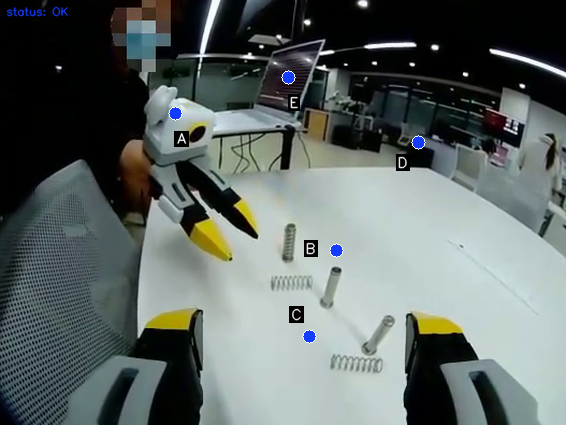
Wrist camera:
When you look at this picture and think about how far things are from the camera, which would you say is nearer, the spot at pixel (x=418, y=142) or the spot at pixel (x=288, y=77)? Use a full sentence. Of the spot at pixel (x=418, y=142) and the spot at pixel (x=288, y=77), the camera is closer to the spot at pixel (x=288, y=77).
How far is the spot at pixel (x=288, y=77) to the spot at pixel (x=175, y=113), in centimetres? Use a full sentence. Measured in 3D, the distance from the spot at pixel (x=288, y=77) to the spot at pixel (x=175, y=113) is 49.6 centimeters.
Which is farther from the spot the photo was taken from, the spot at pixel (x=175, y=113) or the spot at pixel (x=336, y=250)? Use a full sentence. Measured from the camera, the farther of the spot at pixel (x=175, y=113) and the spot at pixel (x=336, y=250) is the spot at pixel (x=336, y=250).
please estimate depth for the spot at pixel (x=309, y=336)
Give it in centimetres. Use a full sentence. The picture puts the spot at pixel (x=309, y=336) at a depth of 21.7 centimeters.
